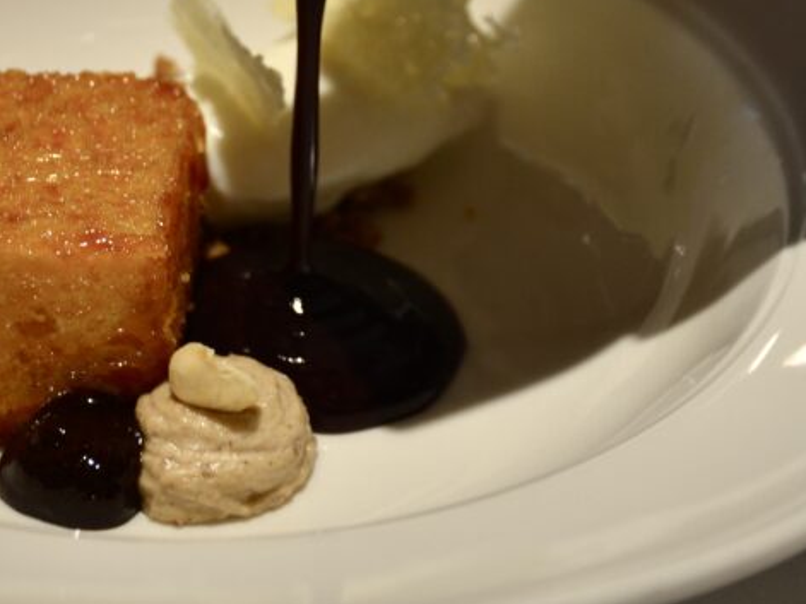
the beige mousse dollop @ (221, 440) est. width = 2.4 centimetres
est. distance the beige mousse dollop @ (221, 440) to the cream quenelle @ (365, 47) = 7.9 centimetres
